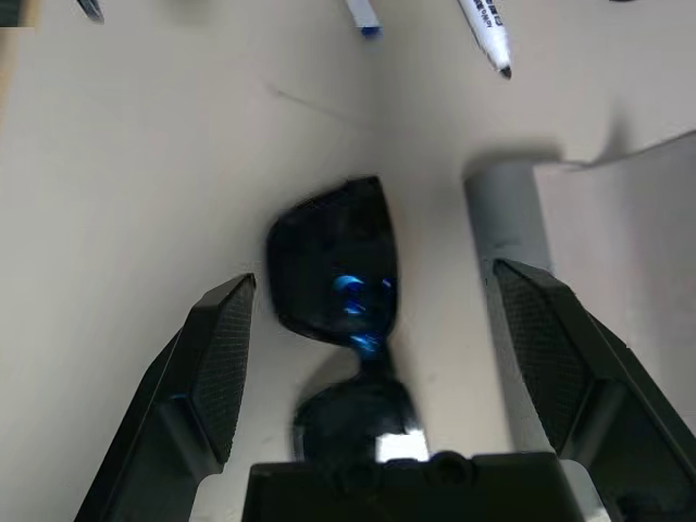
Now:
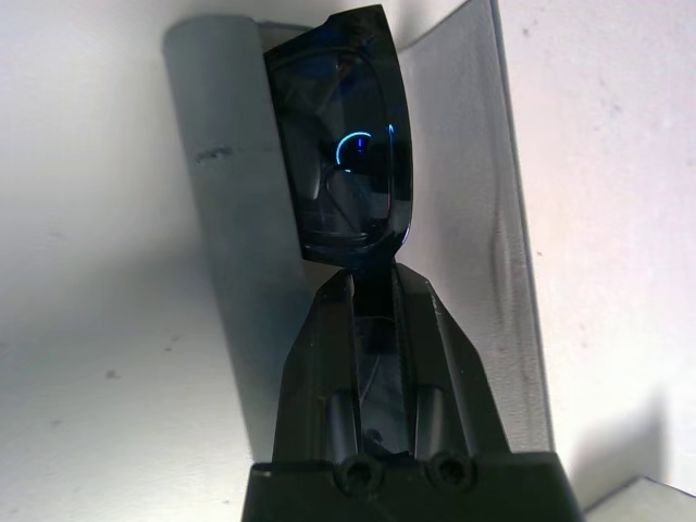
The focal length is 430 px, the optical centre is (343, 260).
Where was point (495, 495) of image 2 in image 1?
on the gripper
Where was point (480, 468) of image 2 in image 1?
on the gripper
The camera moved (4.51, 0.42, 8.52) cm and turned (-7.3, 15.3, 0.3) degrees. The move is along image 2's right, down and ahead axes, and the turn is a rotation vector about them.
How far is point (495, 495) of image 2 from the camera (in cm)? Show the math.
Same point in image 1: it moves with the camera, so can't triangulate
Depth by eye ≈ 5.8 cm
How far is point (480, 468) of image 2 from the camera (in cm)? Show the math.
Same point in image 1: it moves with the camera, so can't triangulate
Depth by eye ≈ 6.1 cm
